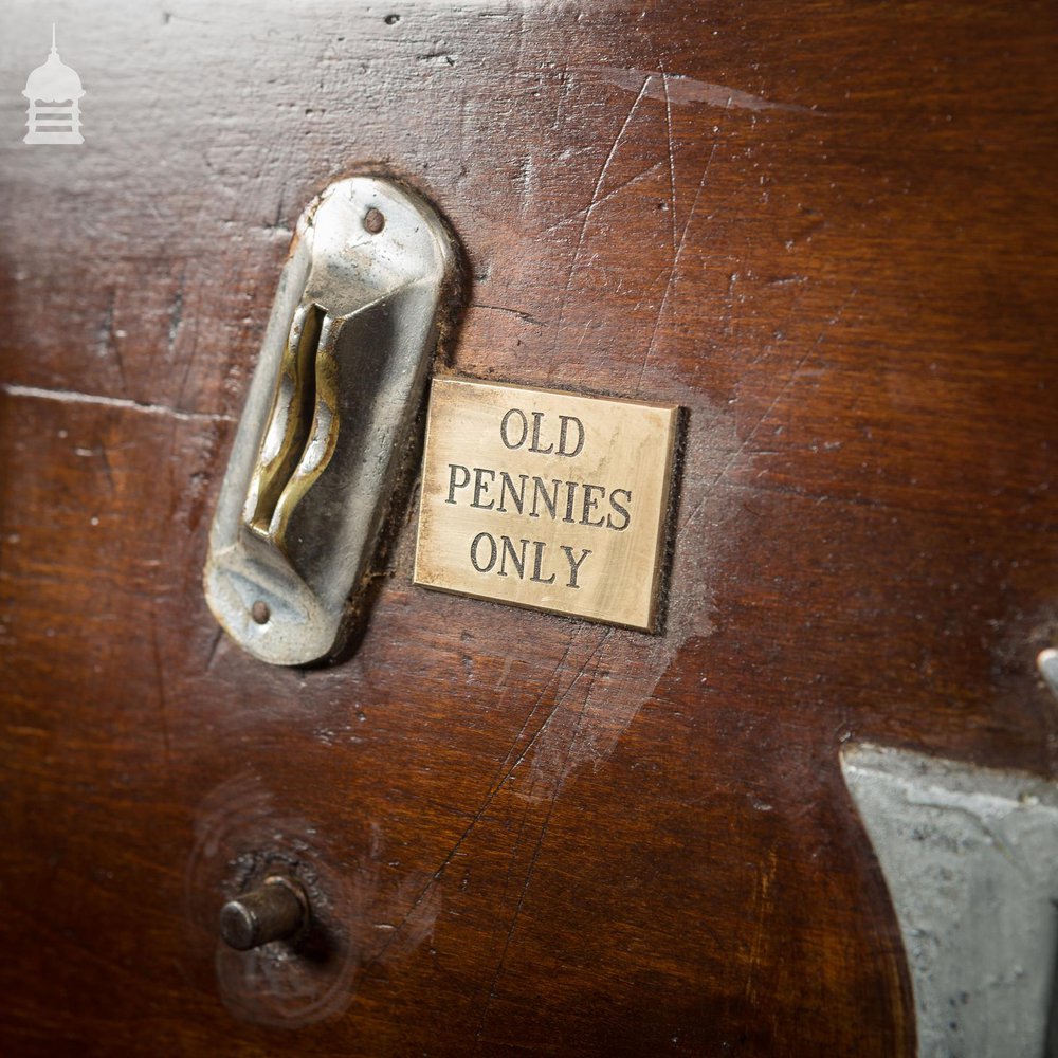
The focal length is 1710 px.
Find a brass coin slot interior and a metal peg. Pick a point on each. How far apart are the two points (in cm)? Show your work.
Brass coin slot interior: at (296, 424), depth ≈ 23.8 cm
Metal peg: at (265, 914), depth ≈ 24.2 cm
Difference in the image plane ≈ 6.9 cm
Depth difference = 24.2 − 23.8 = 0.4 cm
Straight-line distance = √(difference in the image plane² + depth difference²) = √(6.9² + 0.4²) = 6.9 cm
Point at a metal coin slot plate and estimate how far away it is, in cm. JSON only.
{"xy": [327, 418], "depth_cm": 23.5}
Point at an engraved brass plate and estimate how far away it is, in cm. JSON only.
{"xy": [546, 499], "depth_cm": 22.7}
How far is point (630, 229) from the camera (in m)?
0.227
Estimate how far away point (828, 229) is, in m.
0.217
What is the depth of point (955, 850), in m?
0.209
